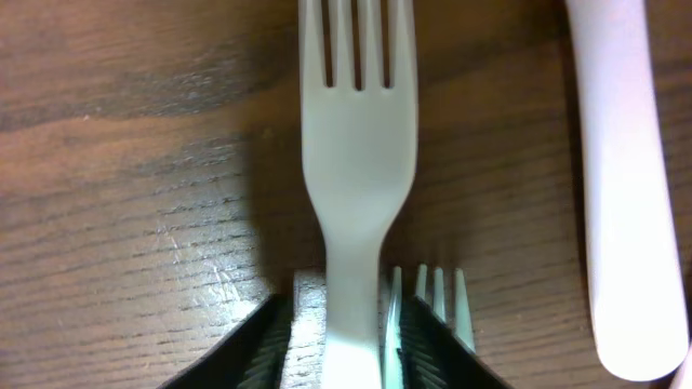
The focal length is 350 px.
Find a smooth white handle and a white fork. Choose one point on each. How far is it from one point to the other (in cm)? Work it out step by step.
Smooth white handle: pixel (622, 195), depth ≈ 8.4 cm
White fork: pixel (357, 162), depth ≈ 8.0 cm
Gap across the image ≈ 6.5 cm
Depth gap = 8.4 − 8.0 = 0.4 cm
Total distance = √(gap across the image² + depth gap²) = √(6.5² + 0.4²) = 6.5 cm
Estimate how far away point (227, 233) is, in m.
0.092
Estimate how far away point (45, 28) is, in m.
0.078
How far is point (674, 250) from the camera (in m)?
0.088
